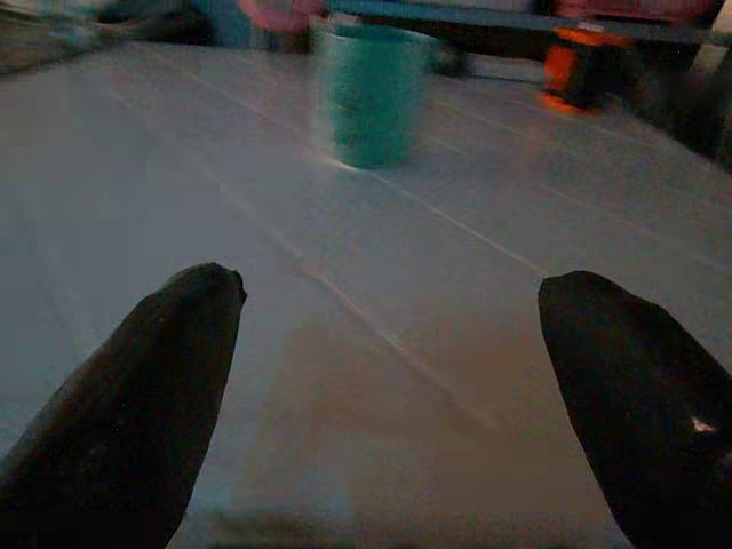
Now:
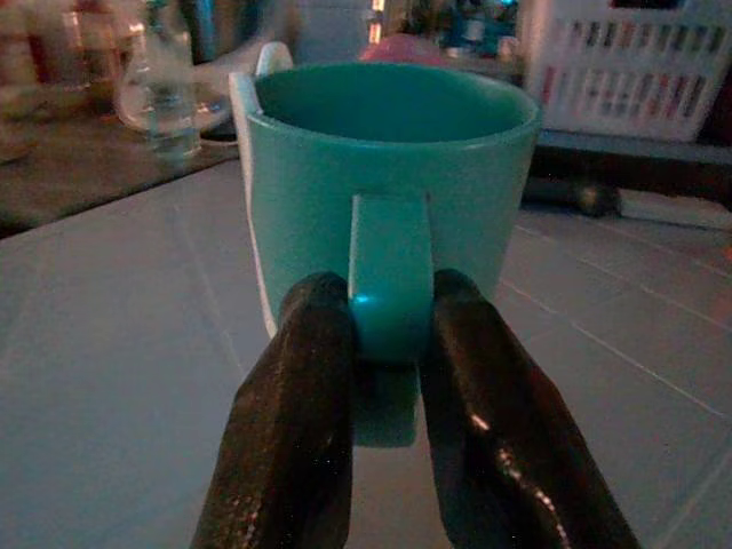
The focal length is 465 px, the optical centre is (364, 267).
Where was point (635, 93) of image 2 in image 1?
out of view
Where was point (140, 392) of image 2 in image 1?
[131, 171]
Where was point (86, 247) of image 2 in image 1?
[33, 105]
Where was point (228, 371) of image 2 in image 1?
[187, 160]
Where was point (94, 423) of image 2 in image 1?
[108, 184]
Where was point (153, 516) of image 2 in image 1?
[167, 210]
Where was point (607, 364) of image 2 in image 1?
[437, 150]
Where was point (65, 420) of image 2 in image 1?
[88, 183]
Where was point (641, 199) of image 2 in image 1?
[488, 61]
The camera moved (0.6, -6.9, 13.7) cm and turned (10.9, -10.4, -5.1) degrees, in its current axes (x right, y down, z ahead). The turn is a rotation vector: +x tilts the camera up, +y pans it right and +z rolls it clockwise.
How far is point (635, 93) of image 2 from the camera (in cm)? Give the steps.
Same point in image 1: out of view, so can't triangulate
Depth ~ 52.6 cm
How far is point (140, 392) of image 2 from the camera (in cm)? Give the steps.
Same point in image 1: (131, 171)
Lens distortion: small
With the camera's turn undone = (131, 171) rotated by (-10.9, 10.4, 5.1) degrees = (237, 249)
Disparity in y = 249 - 392 = -143 px
Pixels from centre = 249 - 267 = -18 px
Depth = (focal length * move down - pixels from centre * move ahead) / disparity = (465 * (-6.9) - (-18) * 13.7) / (-143) = (-3208.5 - (-246.6)) / (-143) = -2961.9 / (-143) = 20.7 cm
